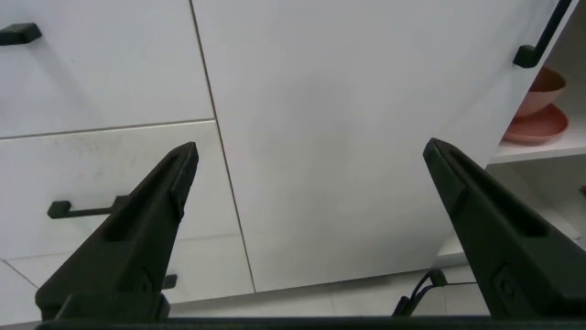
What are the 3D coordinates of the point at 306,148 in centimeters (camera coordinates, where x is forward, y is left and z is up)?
(37.6, -1.6, 2.8)

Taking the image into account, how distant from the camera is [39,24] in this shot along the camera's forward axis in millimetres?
257

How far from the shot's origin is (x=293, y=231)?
488 millimetres

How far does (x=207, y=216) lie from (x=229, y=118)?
0.566ft

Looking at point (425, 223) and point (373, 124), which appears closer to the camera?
point (373, 124)

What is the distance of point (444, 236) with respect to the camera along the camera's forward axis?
21.70 inches

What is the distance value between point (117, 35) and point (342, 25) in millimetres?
206

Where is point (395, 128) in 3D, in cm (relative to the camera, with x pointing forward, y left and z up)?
(37.2, -12.6, 5.2)

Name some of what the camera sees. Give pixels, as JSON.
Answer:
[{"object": "bowl", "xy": [547, 90]}]

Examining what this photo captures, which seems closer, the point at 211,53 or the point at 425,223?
the point at 211,53

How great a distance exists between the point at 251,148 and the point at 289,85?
0.092m

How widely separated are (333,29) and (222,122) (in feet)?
0.501

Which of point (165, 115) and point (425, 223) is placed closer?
point (165, 115)

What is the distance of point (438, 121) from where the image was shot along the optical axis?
37.1cm

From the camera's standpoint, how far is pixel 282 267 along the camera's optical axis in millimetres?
555

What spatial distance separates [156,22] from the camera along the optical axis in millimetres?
264

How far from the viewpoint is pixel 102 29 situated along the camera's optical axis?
0.866 ft

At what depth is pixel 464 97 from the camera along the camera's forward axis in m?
0.353
